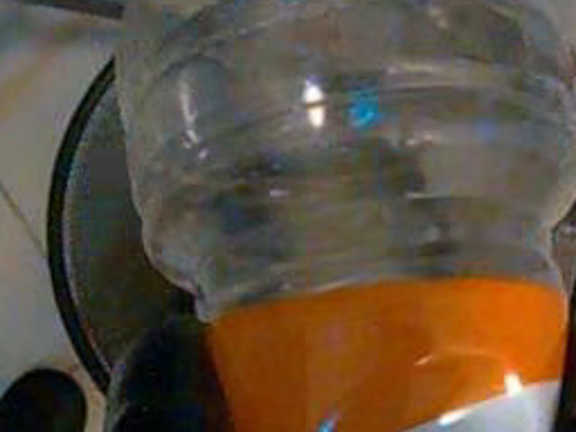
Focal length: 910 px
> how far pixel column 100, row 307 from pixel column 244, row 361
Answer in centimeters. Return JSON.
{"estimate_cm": 36.8}
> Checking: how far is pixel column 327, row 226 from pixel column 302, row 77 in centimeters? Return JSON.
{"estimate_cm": 1.3}
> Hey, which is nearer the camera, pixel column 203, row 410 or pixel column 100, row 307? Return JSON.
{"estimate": "pixel column 203, row 410"}
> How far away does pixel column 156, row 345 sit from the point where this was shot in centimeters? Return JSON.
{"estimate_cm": 8.2}
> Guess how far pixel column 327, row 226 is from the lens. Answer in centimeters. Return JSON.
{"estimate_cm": 8.1}
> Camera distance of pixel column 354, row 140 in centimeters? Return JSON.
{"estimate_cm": 8.1}
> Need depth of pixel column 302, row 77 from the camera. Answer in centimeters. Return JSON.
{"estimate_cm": 8.2}
